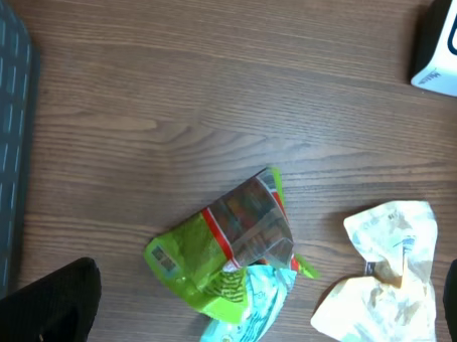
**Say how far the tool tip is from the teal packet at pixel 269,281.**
26.3 cm

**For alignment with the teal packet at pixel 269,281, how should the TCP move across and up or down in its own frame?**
right: 0.2 cm and down: 19.0 cm

